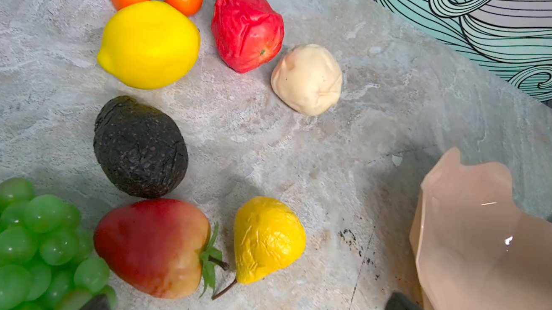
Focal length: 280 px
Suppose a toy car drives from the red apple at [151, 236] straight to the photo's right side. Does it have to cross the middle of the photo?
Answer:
Yes.
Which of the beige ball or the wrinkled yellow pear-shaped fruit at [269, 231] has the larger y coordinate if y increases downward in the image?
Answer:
The wrinkled yellow pear-shaped fruit.
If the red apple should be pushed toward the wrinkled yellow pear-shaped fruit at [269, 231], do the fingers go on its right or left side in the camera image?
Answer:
Left.
